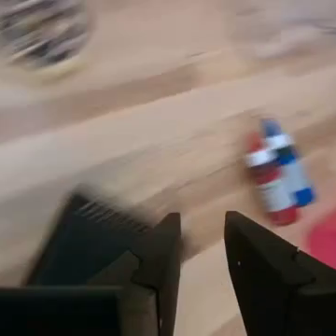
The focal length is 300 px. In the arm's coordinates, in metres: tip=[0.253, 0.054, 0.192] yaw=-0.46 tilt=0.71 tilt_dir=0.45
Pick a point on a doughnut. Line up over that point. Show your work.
Doughnut: at (37, 34)
Where the gripper would land: (100, 227)
Error right in the image ≈ -0.061 m
Error up in the image ≈ 0.182 m
Image right, in the arm's axes = (cos(yaw), sin(yaw)) = (cos(-0.46), sin(-0.46)) = (0.896, -0.444)
Image up, in the arm's axes = (-sin(yaw), cos(yaw)) = (0.444, 0.896)
Move = error right * image right + error up * image up = -0.061 * (0.896, -0.444) + 0.182 * (0.444, 0.896) = (0.026, 0.190) m
Goal = tip + move = (0.253, 0.054) + (0.026, 0.190) = (0.279, 0.244) m
Distance to move = sqrt(0.026^2 + 0.190^2) = 0.192 m
Lined up already (within 0.02 m)? 0.192 >= 0.02, so no
